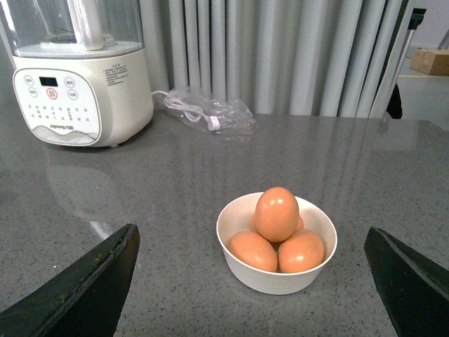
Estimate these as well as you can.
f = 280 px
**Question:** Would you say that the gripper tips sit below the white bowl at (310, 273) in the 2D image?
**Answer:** no

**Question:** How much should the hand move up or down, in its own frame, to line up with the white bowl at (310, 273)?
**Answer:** down: 12.6cm

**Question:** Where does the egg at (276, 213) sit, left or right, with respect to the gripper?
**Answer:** right

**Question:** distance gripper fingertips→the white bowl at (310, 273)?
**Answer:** 16.7cm

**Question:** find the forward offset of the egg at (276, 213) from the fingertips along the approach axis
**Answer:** 13.0cm

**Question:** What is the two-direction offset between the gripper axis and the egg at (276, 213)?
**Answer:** right: 4.0cm; down: 9.4cm

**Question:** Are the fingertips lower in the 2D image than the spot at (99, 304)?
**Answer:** no

